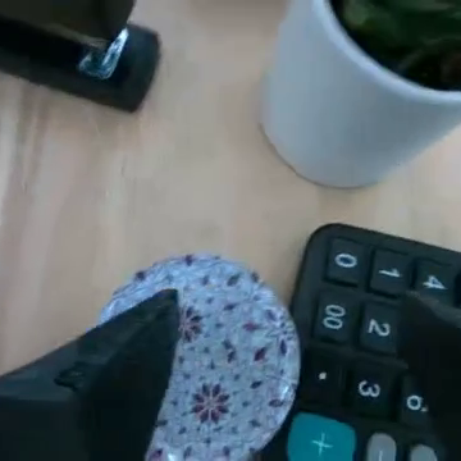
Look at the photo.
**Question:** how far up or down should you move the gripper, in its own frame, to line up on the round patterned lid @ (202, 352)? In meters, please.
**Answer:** You'd move 0.022 m down.

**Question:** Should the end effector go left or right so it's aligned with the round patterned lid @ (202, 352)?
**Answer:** Confirmed: left.

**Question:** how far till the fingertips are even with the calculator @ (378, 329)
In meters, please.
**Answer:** About 0.033 m along the axis.

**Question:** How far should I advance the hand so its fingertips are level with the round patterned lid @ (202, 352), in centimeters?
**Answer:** It's 1.1 cm.

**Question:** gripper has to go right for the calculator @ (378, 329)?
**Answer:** yep

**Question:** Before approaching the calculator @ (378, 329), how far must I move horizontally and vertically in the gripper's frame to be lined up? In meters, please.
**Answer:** The gripper should go 0.041 m right and 0.028 m down.

